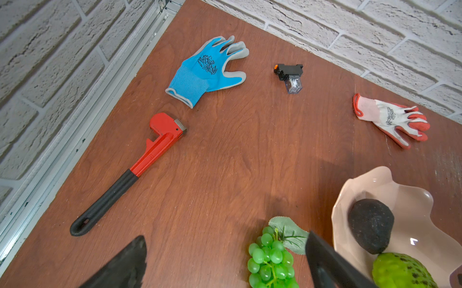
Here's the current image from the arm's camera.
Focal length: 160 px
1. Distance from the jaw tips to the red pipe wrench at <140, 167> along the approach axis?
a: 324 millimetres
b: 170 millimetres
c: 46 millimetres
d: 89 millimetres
b
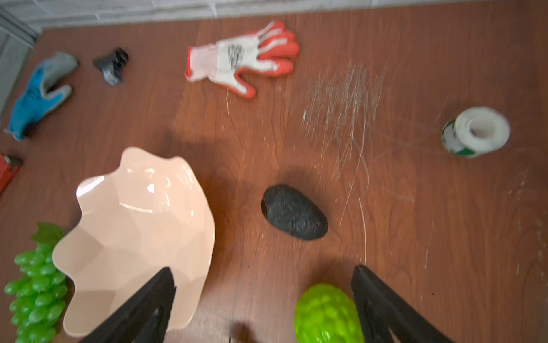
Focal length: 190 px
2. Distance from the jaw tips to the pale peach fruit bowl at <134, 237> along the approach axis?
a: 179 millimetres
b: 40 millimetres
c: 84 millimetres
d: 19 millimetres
a
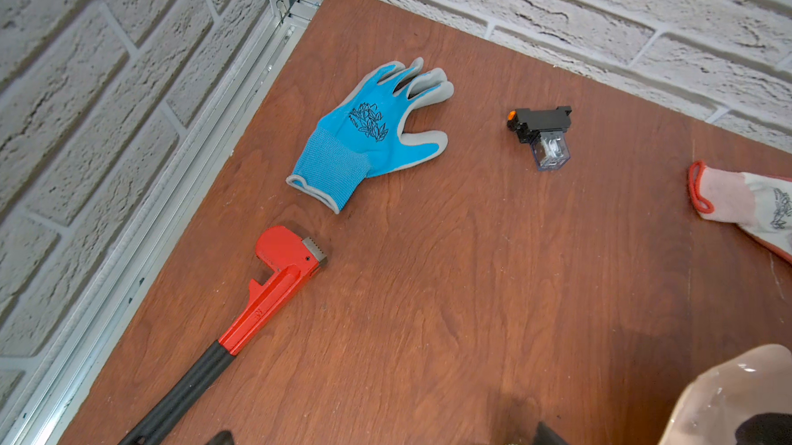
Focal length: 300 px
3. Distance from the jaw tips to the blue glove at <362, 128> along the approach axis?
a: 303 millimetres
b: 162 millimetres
a
